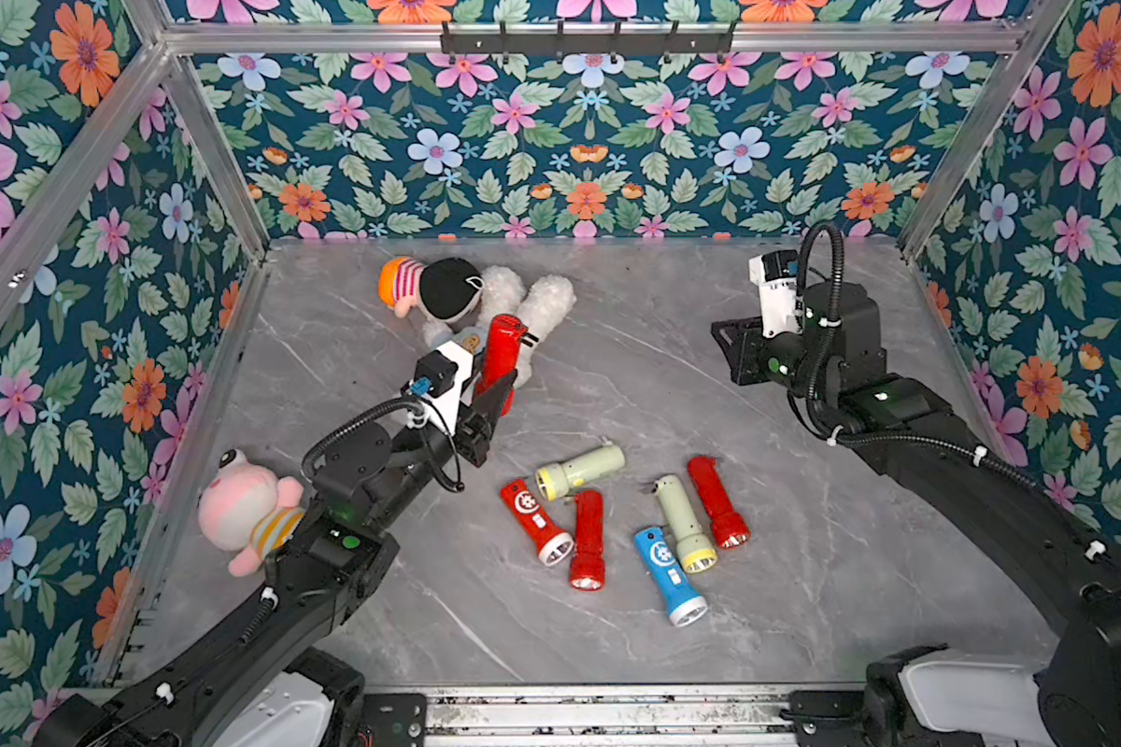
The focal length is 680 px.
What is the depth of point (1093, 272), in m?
0.87
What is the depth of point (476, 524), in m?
0.91
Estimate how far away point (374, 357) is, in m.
1.07
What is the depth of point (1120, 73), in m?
0.82
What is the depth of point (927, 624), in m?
0.84
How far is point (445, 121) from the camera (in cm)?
107.4
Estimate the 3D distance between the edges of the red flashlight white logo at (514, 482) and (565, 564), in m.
0.12
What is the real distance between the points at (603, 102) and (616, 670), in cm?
78.1
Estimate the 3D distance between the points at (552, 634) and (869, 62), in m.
0.90
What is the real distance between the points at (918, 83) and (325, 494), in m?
0.99
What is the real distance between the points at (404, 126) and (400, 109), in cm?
3.6
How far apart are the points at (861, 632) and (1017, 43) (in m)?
0.81
